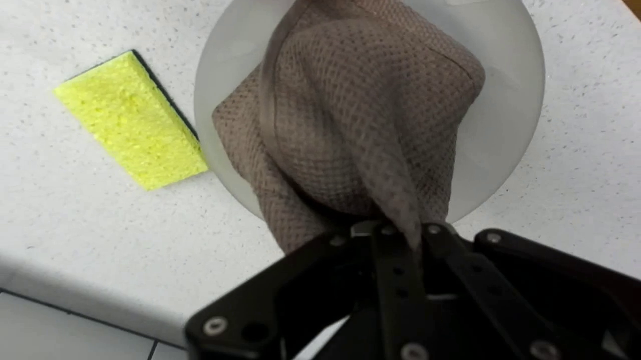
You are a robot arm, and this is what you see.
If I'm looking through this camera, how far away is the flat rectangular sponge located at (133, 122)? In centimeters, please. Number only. 29.7
